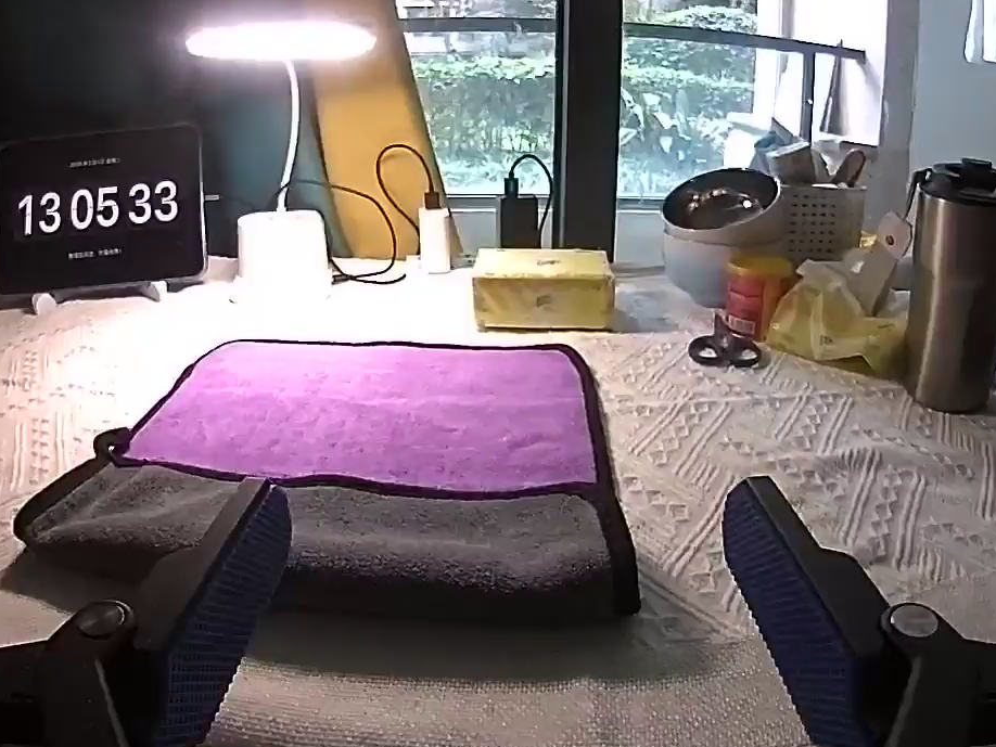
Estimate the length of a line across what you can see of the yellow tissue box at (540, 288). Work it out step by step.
Actual size ≈ 11.8 cm
Endpoints: (472, 288), (613, 288)
Apparent size = 613 - 472 = 141 px
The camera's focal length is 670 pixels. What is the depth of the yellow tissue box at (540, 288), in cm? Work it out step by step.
Distance from the camera = focal length × actual size / apparent size = 670 × 11.8 / 141 = 56.1 cm
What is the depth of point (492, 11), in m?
2.247
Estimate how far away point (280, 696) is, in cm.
21.0
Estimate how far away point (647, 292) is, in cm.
67.1
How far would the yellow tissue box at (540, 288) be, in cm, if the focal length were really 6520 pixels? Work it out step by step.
Distance from the camera = focal length × actual size / apparent size = 6520 × 11.8 / 141 = 545.6 cm
